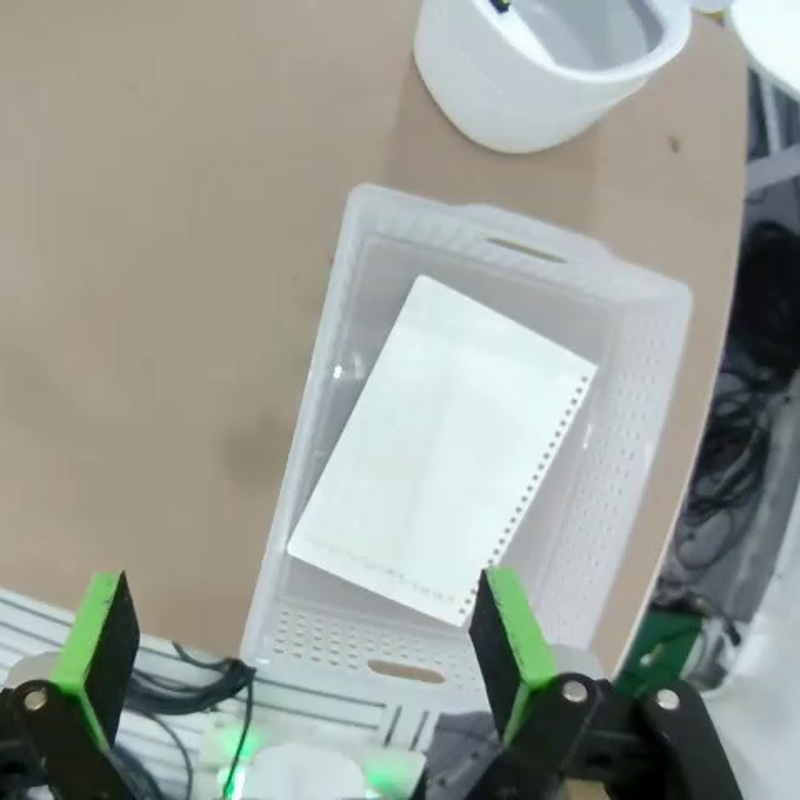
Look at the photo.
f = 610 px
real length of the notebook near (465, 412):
21 centimetres
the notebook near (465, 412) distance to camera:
40 centimetres
